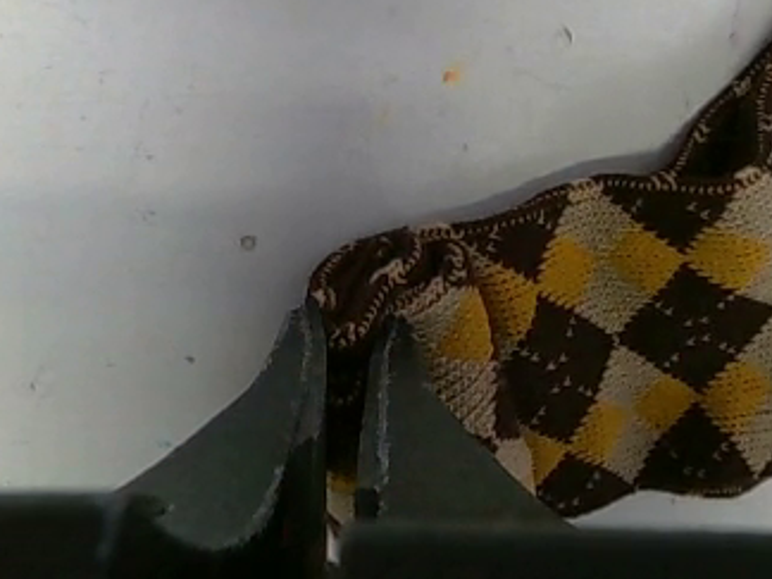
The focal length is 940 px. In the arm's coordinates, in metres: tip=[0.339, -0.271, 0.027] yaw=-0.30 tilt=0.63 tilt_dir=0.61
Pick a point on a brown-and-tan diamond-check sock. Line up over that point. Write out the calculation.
Brown-and-tan diamond-check sock: at (680, 327)
Where the gripper would land: (325, 290)
Error right in the picture: about 0.065 m
Error up in the picture: about -0.012 m
Picture right, in the arm's axes = (cos(yaw), sin(yaw)) = (cos(-0.30), sin(-0.30)) = (0.955, -0.296)
Picture up, in the arm's axes = (-sin(yaw), cos(yaw)) = (0.296, 0.955)
Move = error right * picture right + error up * picture up = 0.065 * (0.955, -0.296) + (-0.012) * (0.296, 0.955) = (0.059, -0.031) m
Goal = tip + move = (0.339, -0.271) + (0.059, -0.031) = (0.398, -0.302) m
Length of the move = sqrt(0.059^2 + (-0.031)^2) = 0.067 m
Lined up to begin with (within 0.02 m)? 0.067 >= 0.02, so no
